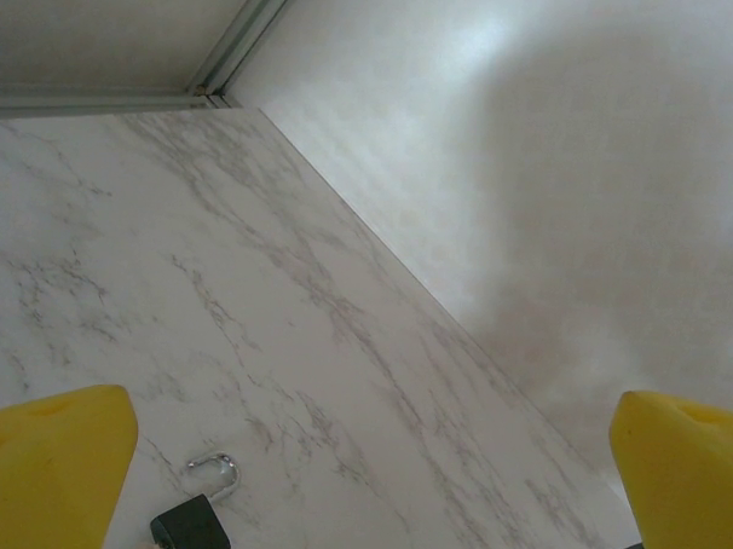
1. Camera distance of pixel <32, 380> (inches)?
Approximately 9.3 inches
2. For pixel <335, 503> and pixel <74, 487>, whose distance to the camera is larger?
Pixel <335, 503>
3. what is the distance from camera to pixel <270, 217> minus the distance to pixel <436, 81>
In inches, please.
Approximately -3.0 inches
